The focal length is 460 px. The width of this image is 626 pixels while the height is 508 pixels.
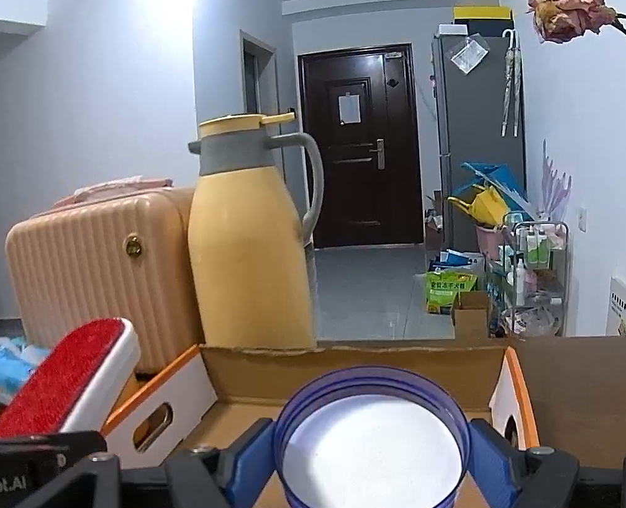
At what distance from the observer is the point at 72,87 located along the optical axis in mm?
2884

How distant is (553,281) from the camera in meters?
1.867

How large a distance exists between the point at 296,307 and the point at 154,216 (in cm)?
20.1

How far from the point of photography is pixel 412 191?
4.487 m

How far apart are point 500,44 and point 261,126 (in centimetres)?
270.5

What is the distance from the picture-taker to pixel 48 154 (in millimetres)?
3048

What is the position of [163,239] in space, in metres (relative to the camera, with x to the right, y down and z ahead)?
(-0.177, -0.020, 0.526)

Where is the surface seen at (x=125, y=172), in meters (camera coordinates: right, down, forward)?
(-1.266, -0.571, 2.909)

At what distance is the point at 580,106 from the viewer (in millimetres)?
1537

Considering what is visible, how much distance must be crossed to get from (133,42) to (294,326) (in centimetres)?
289.8

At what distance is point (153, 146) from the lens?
2818mm

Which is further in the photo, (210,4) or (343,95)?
(343,95)

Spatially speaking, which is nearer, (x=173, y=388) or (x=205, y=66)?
(x=173, y=388)

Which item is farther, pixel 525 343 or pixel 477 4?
pixel 477 4

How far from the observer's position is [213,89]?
294.6 cm

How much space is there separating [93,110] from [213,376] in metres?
3.016

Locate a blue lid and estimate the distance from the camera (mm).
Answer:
[372, 461], 129 mm

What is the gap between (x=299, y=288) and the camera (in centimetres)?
54.5
